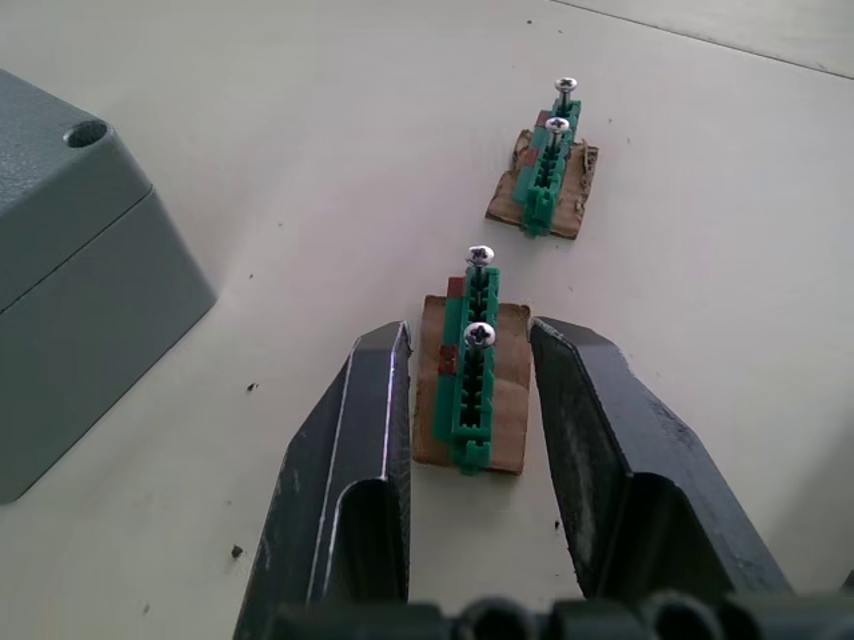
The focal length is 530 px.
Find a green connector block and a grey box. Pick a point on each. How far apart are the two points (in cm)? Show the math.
Green connector block: at (467, 387), depth ≈ 10.8 cm
Grey box: at (102, 286), depth ≈ 10.9 cm
Offset in the image plane ≈ 7.9 cm
Depth offset = 10.9 - 10.8 = 0.1 cm
Distance = √(offset in the image plane² + depth offset²) = √(7.9² + 0.1²) = 7.9 cm
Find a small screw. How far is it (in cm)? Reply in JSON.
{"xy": [478, 256], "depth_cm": 11.5}
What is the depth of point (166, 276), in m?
0.123
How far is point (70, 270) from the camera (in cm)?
10.1
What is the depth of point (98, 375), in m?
0.120
